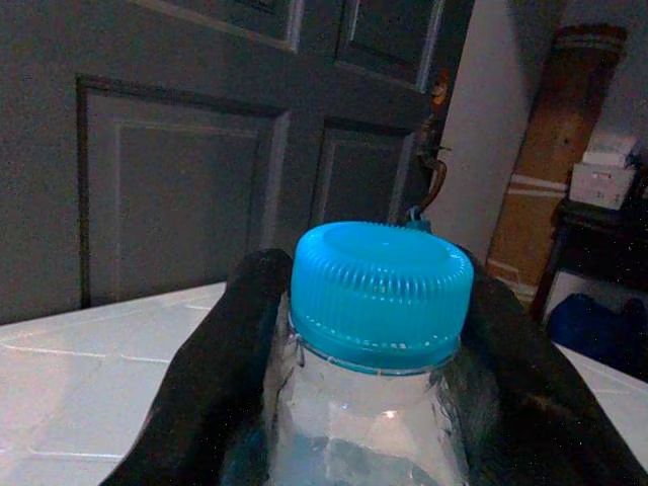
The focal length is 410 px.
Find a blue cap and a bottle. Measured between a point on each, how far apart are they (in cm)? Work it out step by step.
Blue cap: pixel (381, 293), depth ≈ 6.0 cm
Bottle: pixel (366, 415), depth ≈ 6.7 cm
Gap in the image plane ≈ 2.1 cm
Depth gap = 6.7 - 6.0 = 0.7 cm
Distance = √(gap in the image plane² + depth gap²) = √(2.1² + 0.7²) = 2.2 cm
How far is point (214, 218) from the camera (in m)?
0.524
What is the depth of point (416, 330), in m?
0.061
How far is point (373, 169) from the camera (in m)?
0.729
